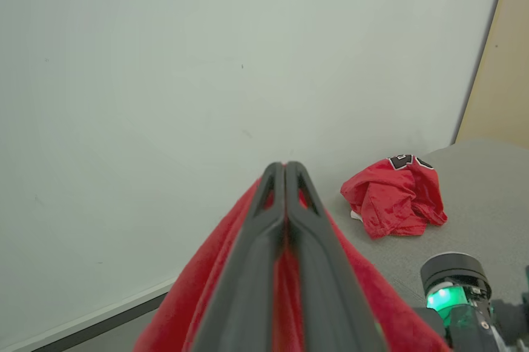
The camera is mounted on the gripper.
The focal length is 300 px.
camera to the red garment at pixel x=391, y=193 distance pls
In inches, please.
20.6 in.
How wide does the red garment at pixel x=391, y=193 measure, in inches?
6.0 in.
